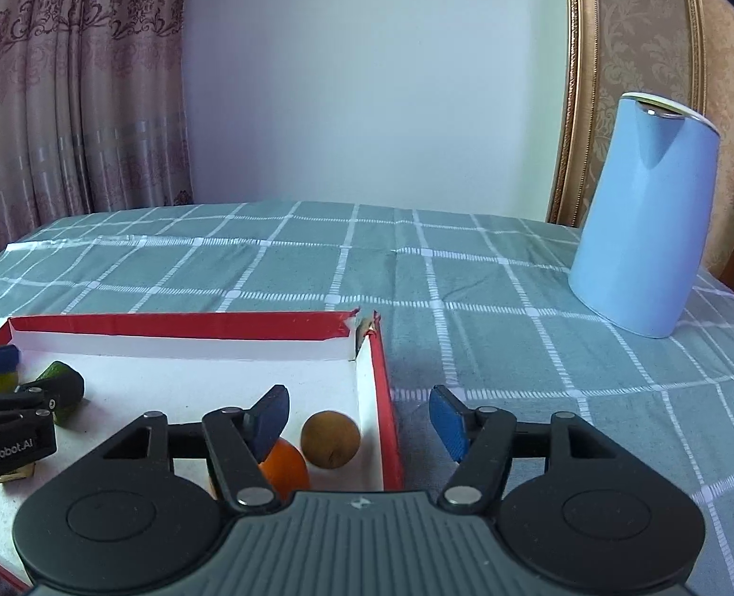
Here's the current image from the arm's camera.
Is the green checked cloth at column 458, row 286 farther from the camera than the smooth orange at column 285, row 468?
Yes

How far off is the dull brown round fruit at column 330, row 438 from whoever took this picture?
Approximately 15.2 centimetres

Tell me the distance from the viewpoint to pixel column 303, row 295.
Approximately 30.6 centimetres

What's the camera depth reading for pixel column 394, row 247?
Approximately 40.2 centimetres

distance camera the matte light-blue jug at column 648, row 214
Approximately 24.4 centimetres

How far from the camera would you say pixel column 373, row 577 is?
Approximately 3.8 centimetres

